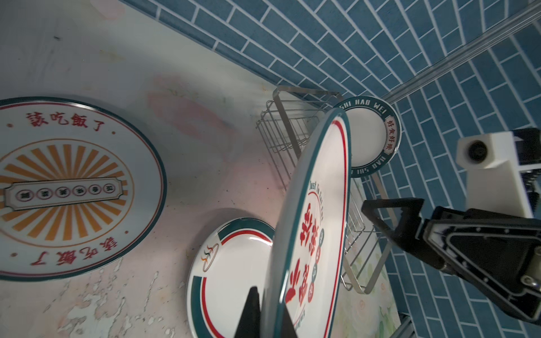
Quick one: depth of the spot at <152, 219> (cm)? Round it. Maybe 24 cm.
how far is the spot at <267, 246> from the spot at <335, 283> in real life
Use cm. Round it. Around 17 cm.
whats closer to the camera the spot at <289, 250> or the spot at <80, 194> The spot at <289, 250> is closer.
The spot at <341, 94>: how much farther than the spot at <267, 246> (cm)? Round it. By about 34 cm.
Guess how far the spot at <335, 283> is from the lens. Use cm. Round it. The depth is 21 cm.
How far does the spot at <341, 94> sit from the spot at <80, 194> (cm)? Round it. Looks like 77 cm.
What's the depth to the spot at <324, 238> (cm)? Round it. I'd estimate 19 cm.
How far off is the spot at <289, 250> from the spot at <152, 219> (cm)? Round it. Somewhere around 22 cm.
